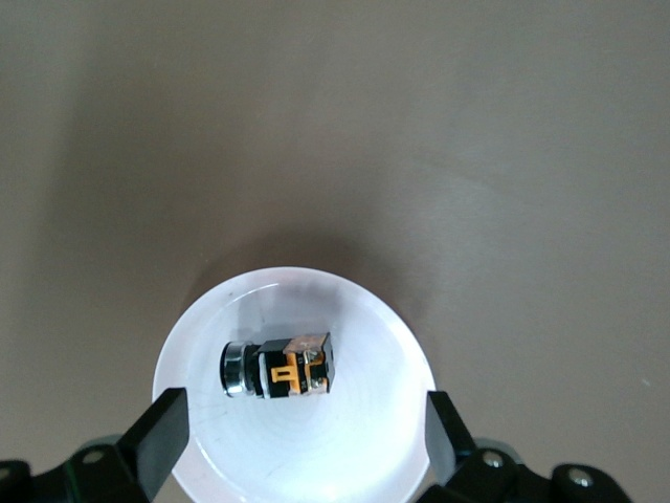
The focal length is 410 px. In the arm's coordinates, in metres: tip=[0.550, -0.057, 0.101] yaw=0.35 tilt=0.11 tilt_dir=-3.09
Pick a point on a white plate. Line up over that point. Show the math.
White plate: at (348, 444)
Where the gripper would land: (336, 331)
Gap right in the image ≈ 0.007 m
Gap up in the image ≈ -0.078 m
Image right, in the arm's axes = (cos(yaw), sin(yaw)) = (cos(0.35), sin(0.35)) = (0.939, 0.343)
Image up, in the arm's axes = (-sin(yaw), cos(yaw)) = (-0.343, 0.939)
Move = gap right × image right + gap up × image up = 0.007 × (0.939, 0.343) + (-0.078) × (-0.343, 0.939) = (0.033, -0.071) m
New position = tip + move = (0.550, -0.057) + (0.033, -0.071) = (0.583, -0.128) m
Length of the move = √(0.033² + (-0.071)²) = 0.078 m
Lined up before moving (within 0.02 m)? 0.078 ≥ 0.02, so no
